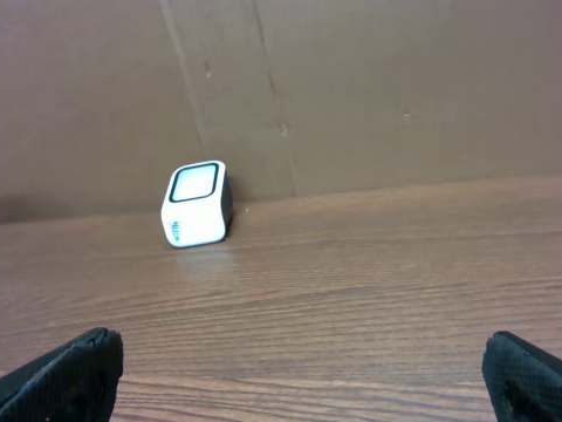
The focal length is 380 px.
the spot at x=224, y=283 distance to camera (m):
0.468
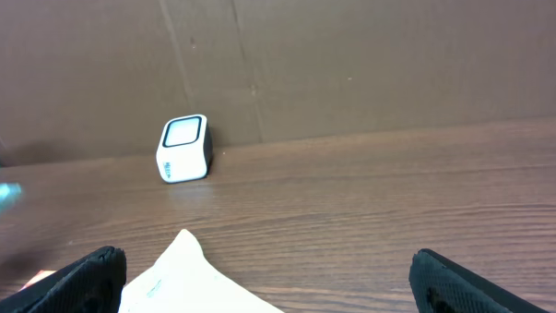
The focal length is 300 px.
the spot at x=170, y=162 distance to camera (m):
0.541
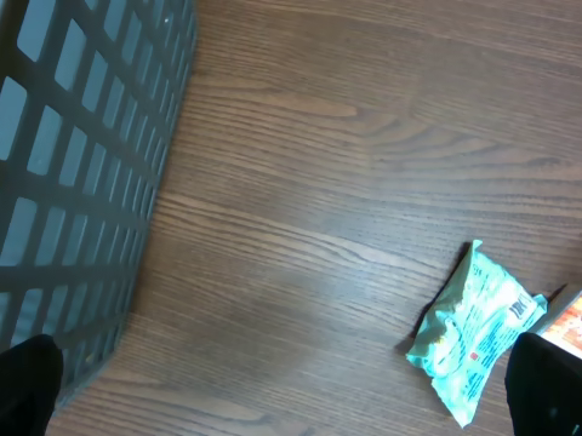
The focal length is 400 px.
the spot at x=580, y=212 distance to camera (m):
0.358
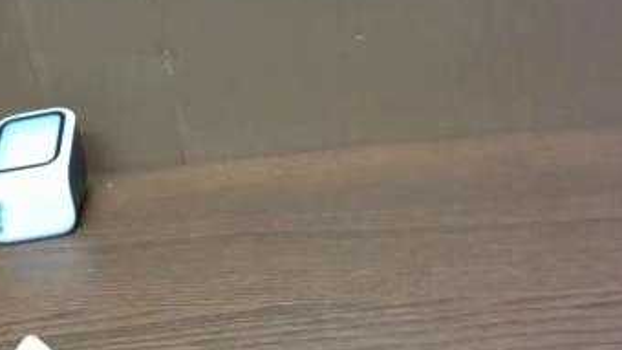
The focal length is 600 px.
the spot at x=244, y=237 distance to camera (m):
0.500
